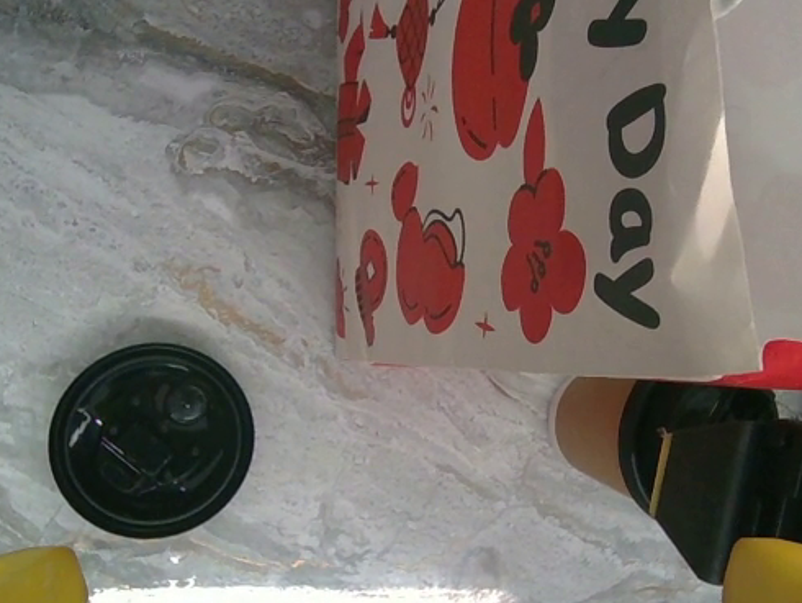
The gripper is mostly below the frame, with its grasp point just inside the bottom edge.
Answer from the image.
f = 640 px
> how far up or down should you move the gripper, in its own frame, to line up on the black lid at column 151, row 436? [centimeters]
11 cm down.
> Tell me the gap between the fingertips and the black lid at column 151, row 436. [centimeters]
25 cm.
